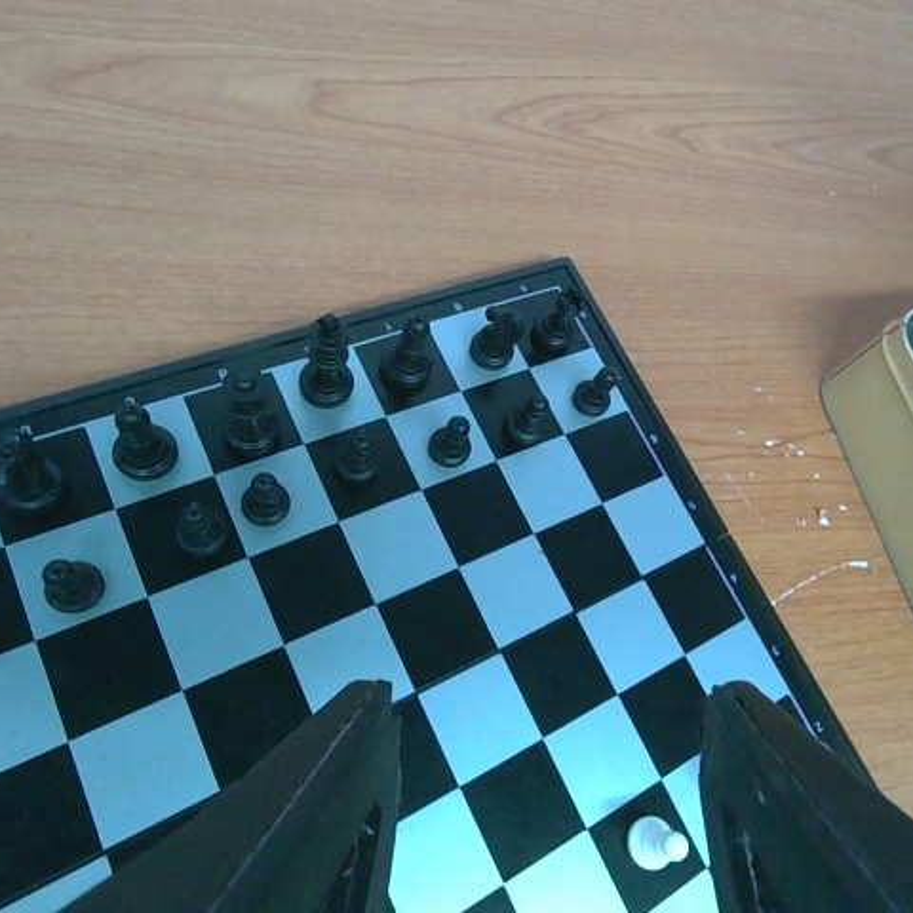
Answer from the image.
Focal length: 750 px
- Say the depth of the white pawn. [mm]
- 241 mm
- what sideways move puts the gripper in line with the white pawn, in mm?
- right by 34 mm
- How far above or below the gripper's pointing line is the white pawn in the wrist camera image, in mm?
- down by 142 mm
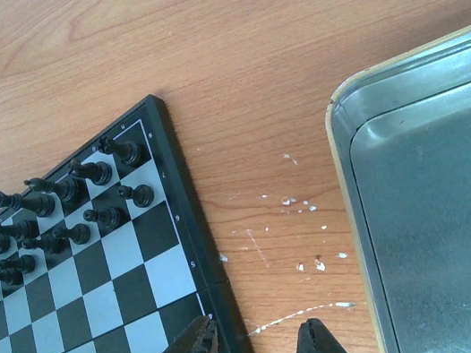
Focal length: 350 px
- Say the depth of the silver metal tin at pixel <453, 225>. [mm]
- 168 mm
- what sideways move puts the gripper in line with the silver metal tin at pixel <453, 225>, in mm?
- right by 93 mm
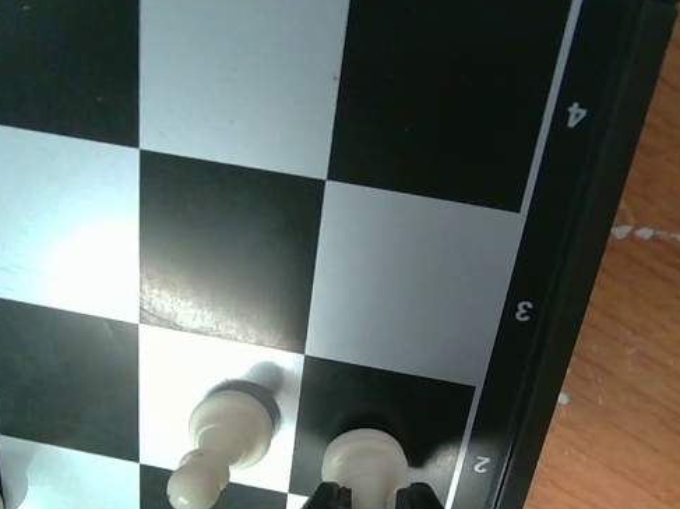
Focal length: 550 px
- Say the depth of the pawn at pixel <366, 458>. [mm]
- 97 mm
- what sideways move puts the gripper in line with the pawn, in mm?
- left by 2 mm
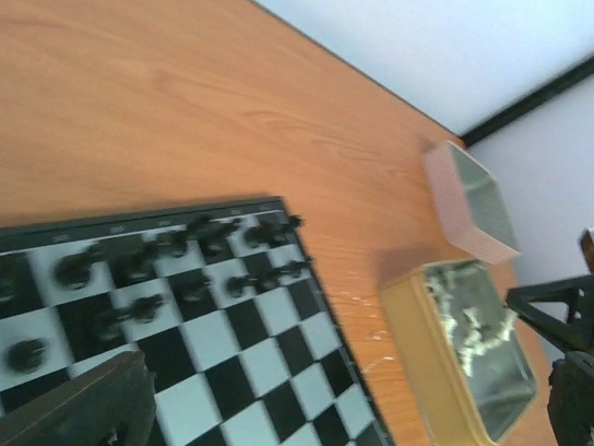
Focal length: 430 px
- Say the depth of the board at pixel <218, 343>. [mm]
- 273 mm
- what sideways move puts the gripper in line with the board at pixel <218, 343>, in mm?
- left by 85 mm
